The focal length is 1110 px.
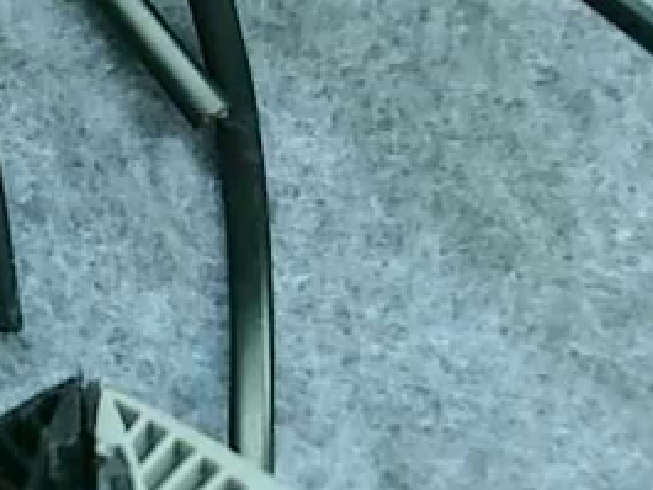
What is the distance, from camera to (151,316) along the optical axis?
0.438 ft

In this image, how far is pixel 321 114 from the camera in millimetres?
134

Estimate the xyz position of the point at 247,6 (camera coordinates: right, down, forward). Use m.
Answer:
(-0.010, -0.029, 0.137)

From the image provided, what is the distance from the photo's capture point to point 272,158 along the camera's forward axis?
13.6 centimetres

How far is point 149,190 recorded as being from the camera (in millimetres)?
135

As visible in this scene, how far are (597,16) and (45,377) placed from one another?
8.0 cm

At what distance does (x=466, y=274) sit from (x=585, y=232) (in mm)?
15

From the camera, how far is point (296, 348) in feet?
0.440

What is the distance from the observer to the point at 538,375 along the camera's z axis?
138 millimetres

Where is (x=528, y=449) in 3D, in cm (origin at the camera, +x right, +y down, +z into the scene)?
(2.4, 2.4, 13.7)

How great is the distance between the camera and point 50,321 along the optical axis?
0.131 meters

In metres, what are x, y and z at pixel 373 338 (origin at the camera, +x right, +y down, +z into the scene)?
(0.005, 0.011, 0.134)

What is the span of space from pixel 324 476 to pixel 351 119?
43mm

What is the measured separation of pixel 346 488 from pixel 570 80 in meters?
0.056

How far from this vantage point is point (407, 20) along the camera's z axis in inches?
5.38

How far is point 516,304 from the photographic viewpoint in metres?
0.139

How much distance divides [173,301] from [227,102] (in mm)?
25
